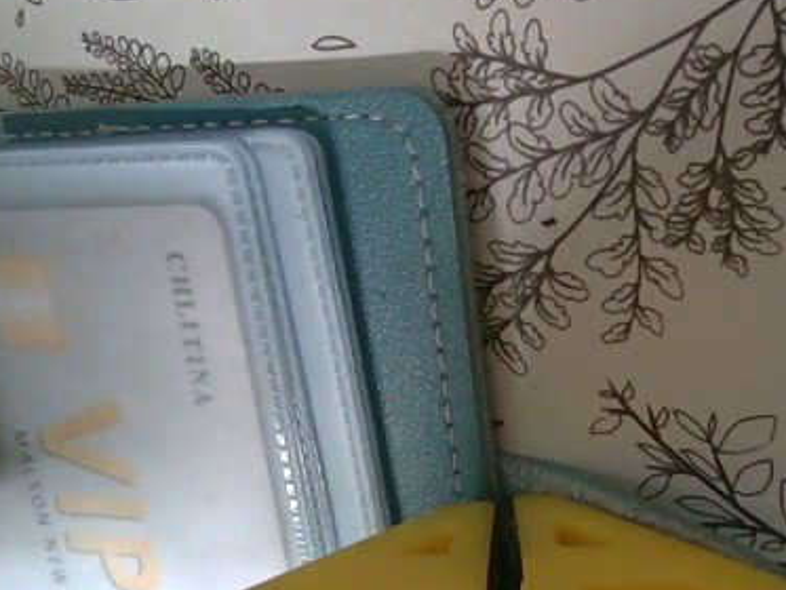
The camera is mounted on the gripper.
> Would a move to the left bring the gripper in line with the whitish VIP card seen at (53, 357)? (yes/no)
Yes.
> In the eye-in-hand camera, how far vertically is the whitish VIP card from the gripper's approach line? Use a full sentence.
To bring the jaws onto the whitish VIP card vertically in the wrist view, the gripper should travel 1.7 centimeters up.
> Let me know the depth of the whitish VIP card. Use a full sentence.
The picture puts the whitish VIP card at a depth of 9.5 centimeters.
